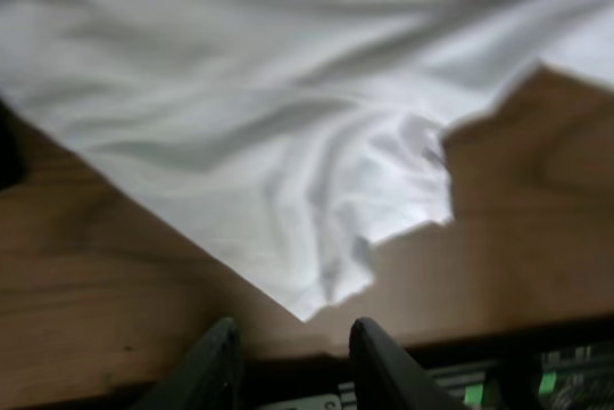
Q: Is the shirt at (305, 228) at a distance of less than 30 cm from the tips of the gripper fingers?
A: Yes.
